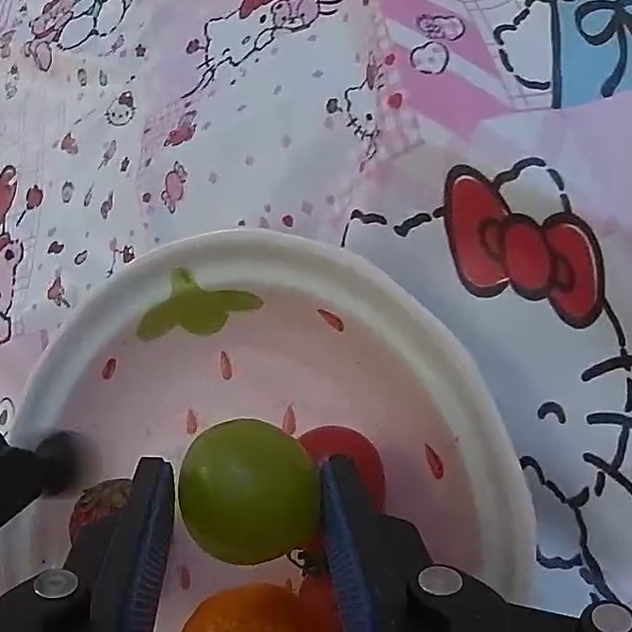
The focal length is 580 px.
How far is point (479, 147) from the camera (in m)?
0.130
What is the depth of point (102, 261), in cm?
22.9
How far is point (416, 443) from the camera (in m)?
0.143
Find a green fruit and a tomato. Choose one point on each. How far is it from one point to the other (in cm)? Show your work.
Green fruit: pixel (248, 484), depth ~ 11.8 cm
Tomato: pixel (342, 438), depth ~ 14.4 cm
Difference in the image plane ~ 2.5 cm
Depth difference = 14.4 - 11.8 = 2.6 cm
Total distance = sqrt(difference in the image plane**2 + depth difference**2) = sqrt(2.5**2 + 2.6**2) = 3.6 cm
